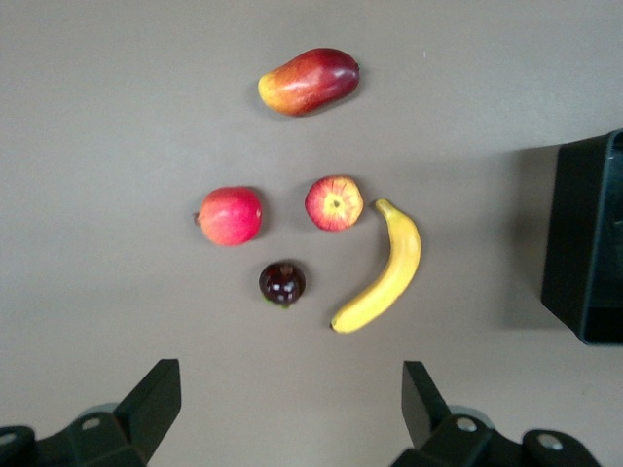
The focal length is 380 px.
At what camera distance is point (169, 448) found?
0.607 meters

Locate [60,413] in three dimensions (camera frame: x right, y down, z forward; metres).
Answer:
(-0.410, 0.283, 0.604)

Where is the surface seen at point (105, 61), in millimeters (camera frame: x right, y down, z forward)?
(-276, -232, 493)

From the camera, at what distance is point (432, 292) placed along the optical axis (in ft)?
1.746

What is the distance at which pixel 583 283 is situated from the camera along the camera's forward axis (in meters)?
0.428

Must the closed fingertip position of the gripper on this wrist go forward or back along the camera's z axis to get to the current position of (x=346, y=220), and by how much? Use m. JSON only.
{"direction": "forward", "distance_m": 0.291}

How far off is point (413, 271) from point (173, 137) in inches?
14.45

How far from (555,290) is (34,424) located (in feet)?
2.676

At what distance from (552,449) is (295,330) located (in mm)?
477

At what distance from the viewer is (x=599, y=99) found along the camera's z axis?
1.548 ft

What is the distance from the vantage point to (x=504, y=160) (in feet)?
1.615

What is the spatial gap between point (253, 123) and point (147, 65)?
157 millimetres

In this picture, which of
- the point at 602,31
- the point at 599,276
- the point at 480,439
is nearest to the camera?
the point at 480,439

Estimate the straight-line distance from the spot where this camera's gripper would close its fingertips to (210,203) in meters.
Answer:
0.335

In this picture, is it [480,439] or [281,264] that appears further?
[281,264]

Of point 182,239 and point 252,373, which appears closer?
point 182,239

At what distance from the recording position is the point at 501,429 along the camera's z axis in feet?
1.865

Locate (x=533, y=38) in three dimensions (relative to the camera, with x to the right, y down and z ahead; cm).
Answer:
(27.1, -24.7, 46.2)

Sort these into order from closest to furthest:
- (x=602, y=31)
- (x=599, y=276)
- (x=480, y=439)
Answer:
1. (x=480, y=439)
2. (x=602, y=31)
3. (x=599, y=276)

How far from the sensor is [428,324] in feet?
1.777

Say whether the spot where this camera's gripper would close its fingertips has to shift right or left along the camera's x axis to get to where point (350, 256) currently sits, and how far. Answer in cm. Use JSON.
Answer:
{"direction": "right", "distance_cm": 6.1}

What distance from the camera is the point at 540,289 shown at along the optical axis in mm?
524

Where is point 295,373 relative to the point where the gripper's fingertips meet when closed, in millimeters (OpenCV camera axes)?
(-19, 142, 403)

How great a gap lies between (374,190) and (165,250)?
1.006ft

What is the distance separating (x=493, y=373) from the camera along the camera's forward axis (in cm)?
55.1

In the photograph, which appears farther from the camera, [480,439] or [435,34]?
[435,34]

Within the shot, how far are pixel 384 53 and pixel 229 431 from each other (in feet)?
1.958
